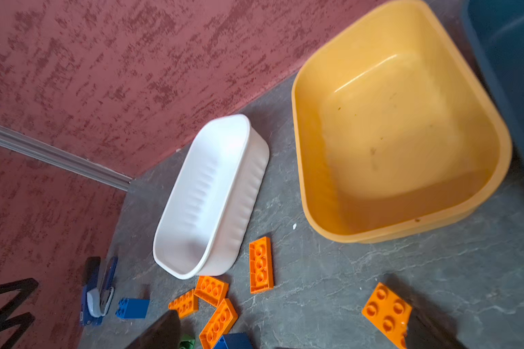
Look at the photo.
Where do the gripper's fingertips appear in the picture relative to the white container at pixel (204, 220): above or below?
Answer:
The gripper's fingertips appear below the white container at pixel (204, 220) in the picture.
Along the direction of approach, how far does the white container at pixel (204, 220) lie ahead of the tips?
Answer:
Roughly 308 millimetres ahead of the tips.
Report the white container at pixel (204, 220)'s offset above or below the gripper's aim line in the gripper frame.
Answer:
It's 153 millimetres down in the gripper's frame.
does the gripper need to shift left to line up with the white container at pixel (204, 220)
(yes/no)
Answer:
Yes.
